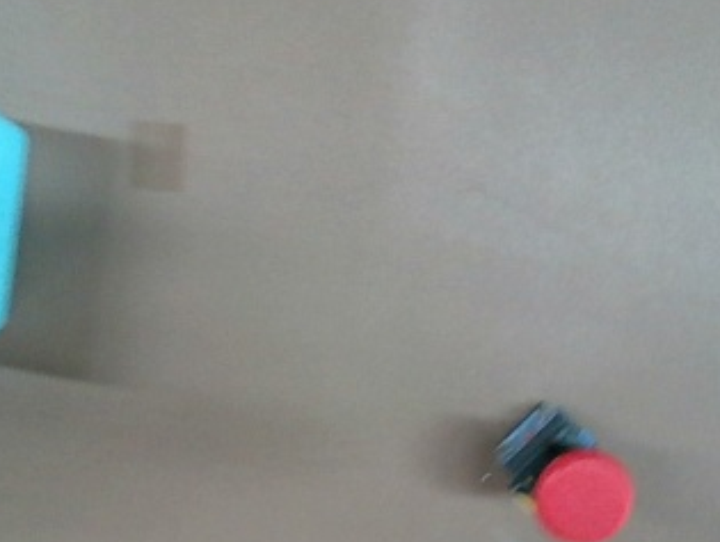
Operator: the depth at the red button at [584, 497] in cm?
Robot: 35.9 cm
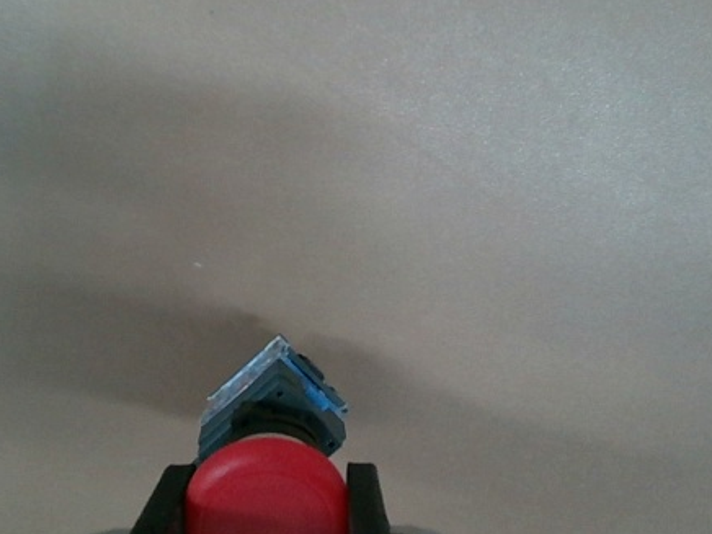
Operator: the depth at the red button at [267, 523] in cm?
Robot: 14.2 cm
